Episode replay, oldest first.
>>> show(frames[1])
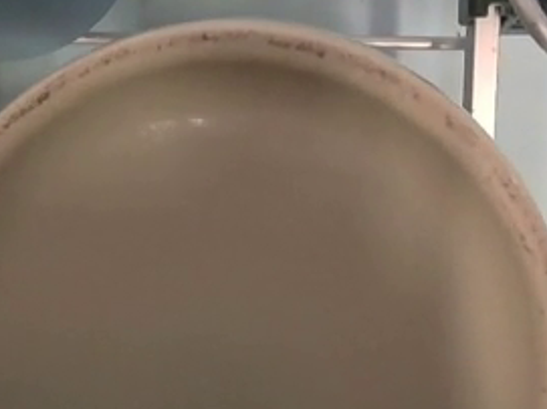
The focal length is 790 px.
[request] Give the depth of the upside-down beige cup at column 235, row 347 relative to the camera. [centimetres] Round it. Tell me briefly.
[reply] Around 9 centimeters.
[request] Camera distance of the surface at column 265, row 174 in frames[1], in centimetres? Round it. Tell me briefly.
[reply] Estimated at 9 centimeters.
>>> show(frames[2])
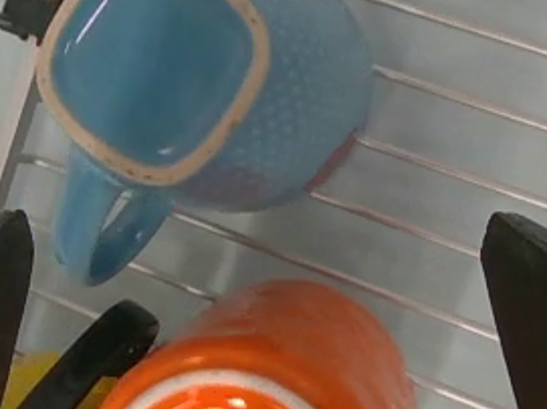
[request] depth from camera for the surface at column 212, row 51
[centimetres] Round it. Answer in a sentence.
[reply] I'd estimate 17 centimeters.
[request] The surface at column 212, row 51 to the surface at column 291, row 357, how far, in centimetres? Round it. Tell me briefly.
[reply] roughly 8 centimeters
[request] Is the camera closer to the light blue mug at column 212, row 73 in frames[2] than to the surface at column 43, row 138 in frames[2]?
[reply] yes
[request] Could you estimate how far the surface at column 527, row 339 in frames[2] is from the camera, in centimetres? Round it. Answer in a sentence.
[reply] The depth is 13 centimeters.
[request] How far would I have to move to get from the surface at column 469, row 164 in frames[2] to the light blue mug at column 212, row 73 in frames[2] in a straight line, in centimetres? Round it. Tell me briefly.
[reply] Somewhere around 16 centimeters.
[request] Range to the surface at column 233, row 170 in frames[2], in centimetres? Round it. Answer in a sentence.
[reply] It's 18 centimeters away.
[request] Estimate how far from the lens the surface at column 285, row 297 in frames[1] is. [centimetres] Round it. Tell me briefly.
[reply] Somewhere near 9 centimeters.
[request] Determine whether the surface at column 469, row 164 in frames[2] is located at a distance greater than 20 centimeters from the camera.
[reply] yes
